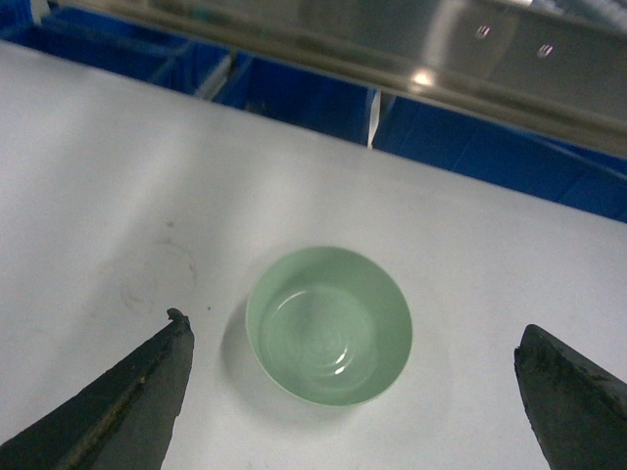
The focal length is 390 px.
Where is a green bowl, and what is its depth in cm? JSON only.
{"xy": [328, 324], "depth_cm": 31.8}
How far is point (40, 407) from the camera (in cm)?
24.9
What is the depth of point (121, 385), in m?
0.073
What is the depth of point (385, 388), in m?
0.256
